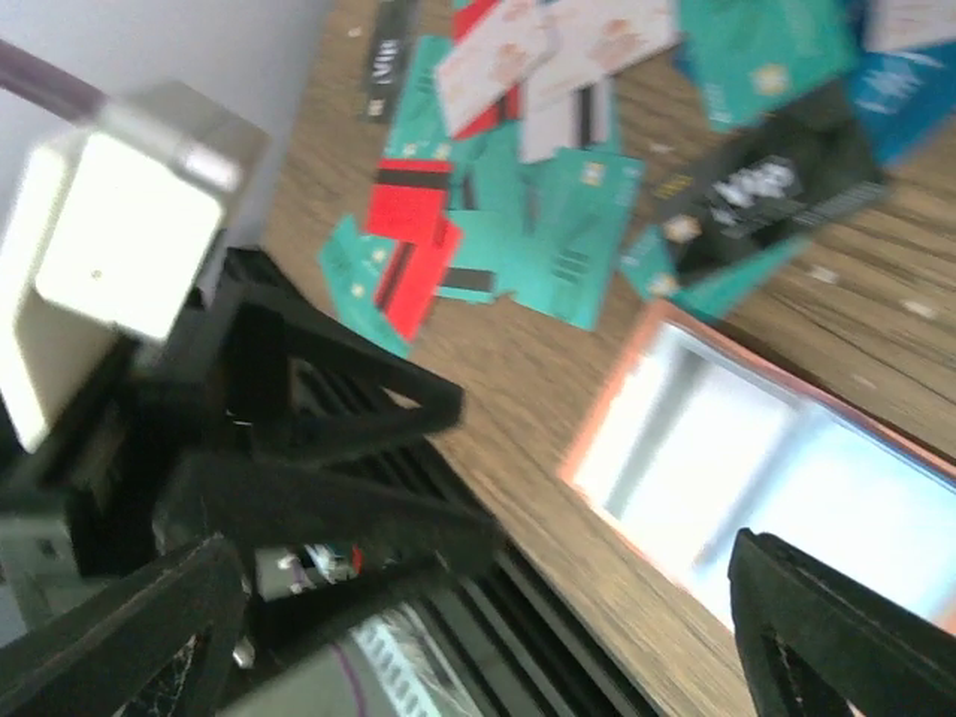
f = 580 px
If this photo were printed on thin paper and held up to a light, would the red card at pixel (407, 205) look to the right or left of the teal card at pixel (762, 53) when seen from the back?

Right

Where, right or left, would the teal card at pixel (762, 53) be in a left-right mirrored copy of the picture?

Left

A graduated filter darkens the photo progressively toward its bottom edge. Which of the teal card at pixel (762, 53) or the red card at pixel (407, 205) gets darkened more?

The red card

